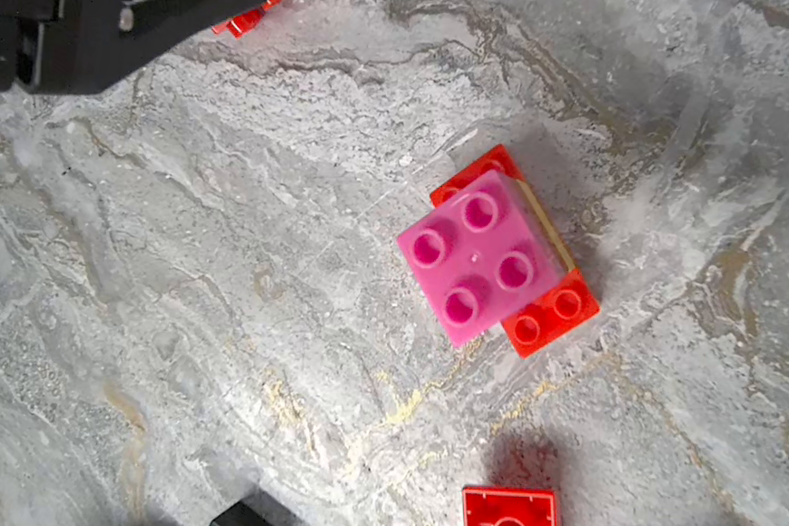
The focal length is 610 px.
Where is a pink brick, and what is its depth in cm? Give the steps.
Position in the image: (476, 251)
Opposite edges: (423, 290), (535, 222)
Size in the image = √((535 - 423)² + (290 - 222)²) = 131 px
True size ≈ 3.4 cm
Depth = focal length × true size / size in the image = 610 × 3.4 / 131 = 15.8 cm
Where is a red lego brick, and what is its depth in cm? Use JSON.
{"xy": [512, 520], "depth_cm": 20.8}
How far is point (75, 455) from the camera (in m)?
0.284
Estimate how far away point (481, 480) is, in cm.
23.3
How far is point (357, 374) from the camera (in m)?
0.246
